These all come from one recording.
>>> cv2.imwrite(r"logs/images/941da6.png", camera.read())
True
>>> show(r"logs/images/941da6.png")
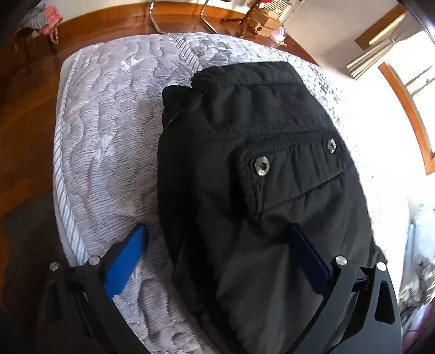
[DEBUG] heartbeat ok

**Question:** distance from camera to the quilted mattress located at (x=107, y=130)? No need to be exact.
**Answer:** 12 centimeters

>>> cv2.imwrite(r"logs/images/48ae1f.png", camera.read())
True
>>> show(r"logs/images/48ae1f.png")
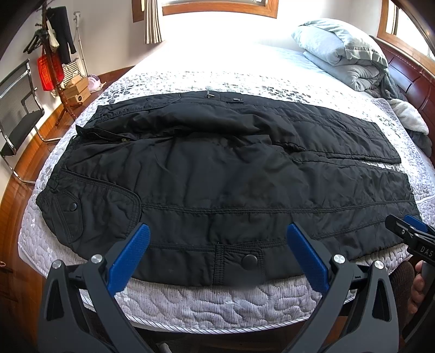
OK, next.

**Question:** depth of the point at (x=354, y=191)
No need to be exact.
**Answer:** 24 centimeters

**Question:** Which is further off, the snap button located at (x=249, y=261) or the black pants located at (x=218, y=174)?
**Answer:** the black pants

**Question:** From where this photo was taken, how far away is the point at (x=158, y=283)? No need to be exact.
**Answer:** 16 centimeters

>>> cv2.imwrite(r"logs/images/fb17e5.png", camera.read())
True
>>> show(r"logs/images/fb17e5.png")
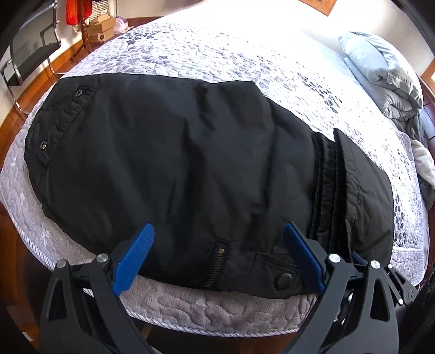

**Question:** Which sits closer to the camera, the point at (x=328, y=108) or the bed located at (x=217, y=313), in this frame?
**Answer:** the bed located at (x=217, y=313)

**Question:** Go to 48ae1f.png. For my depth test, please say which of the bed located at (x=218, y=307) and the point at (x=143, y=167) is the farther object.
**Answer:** the point at (x=143, y=167)

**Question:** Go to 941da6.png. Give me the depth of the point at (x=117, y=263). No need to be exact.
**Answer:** 6 centimeters

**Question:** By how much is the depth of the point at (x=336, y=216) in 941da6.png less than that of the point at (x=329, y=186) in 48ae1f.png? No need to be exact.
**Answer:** 14 centimeters

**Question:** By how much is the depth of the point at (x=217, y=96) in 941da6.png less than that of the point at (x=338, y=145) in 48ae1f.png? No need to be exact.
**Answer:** 20 centimeters

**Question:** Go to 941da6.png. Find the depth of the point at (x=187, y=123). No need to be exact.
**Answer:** 10 centimeters

